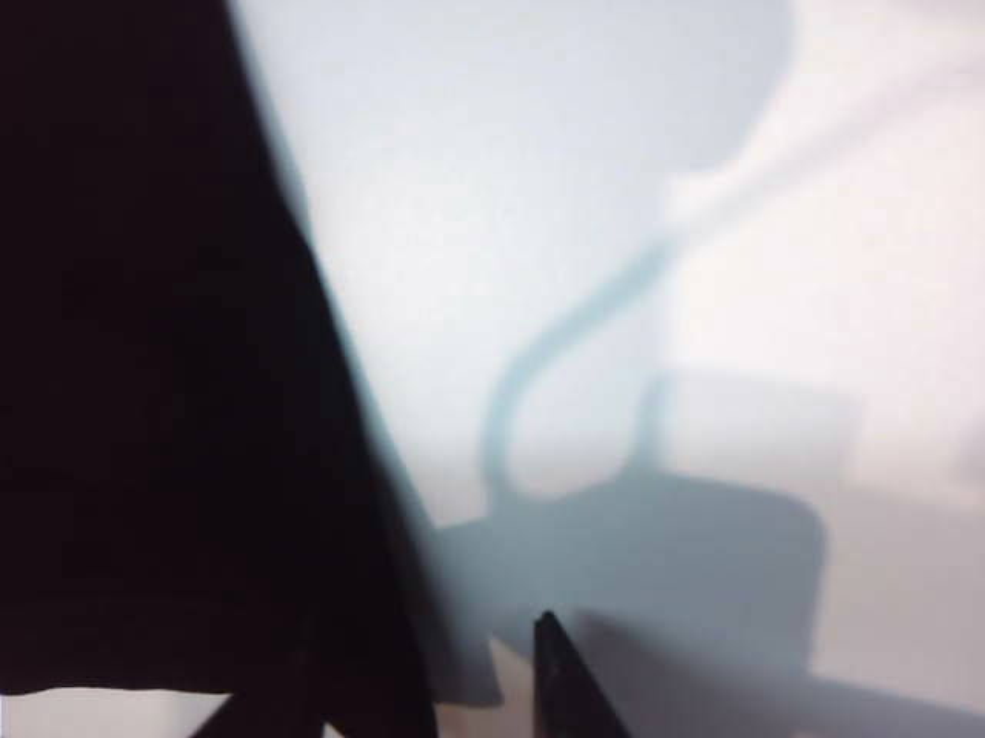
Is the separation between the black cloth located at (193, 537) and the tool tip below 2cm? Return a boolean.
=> False
